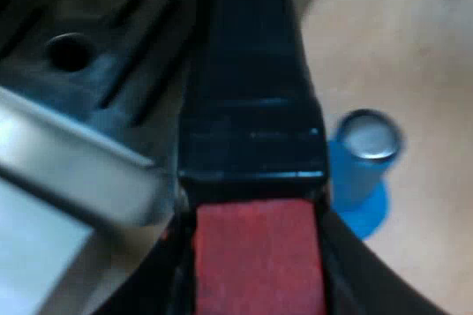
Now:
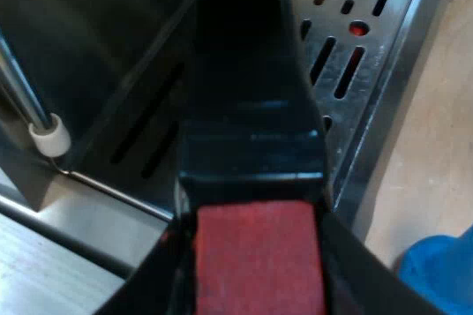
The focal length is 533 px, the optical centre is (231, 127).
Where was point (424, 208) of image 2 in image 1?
hidden
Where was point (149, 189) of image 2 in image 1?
[2, 71]
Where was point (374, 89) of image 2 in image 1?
out of view
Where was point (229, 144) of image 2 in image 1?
moved
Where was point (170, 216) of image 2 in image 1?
on the gripper
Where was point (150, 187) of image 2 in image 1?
[3, 69]
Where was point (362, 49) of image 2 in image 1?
out of view
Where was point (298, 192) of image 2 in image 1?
on the gripper
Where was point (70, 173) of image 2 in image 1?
out of view
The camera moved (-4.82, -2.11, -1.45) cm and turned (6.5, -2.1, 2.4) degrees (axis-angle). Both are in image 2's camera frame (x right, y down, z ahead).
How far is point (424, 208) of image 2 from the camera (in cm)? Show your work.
Same point in image 1: hidden, so can't triangulate
Depth by eye ≈ 29.2 cm
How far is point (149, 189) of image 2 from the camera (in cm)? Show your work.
Same point in image 1: (2, 71)
Lens distortion: small
Corrected for the turn = (2, 71) rotated by (-6.5, 2.1, -2.4) degrees = (25, 141)
Parallax in x = 25 − 149 = -124 px
Pixels from centre = 25 − 231 = -206 px
Depth = (focal length × move right − pixels from centre × move ahead) ÷ parallax = (533 × (-4.82) − (-206) × (-1.45)) ÷ (-124) = (-2569.06 − 298.7) ÷ (-124) = -2867.76 ÷ (-124) = 23.1 cm
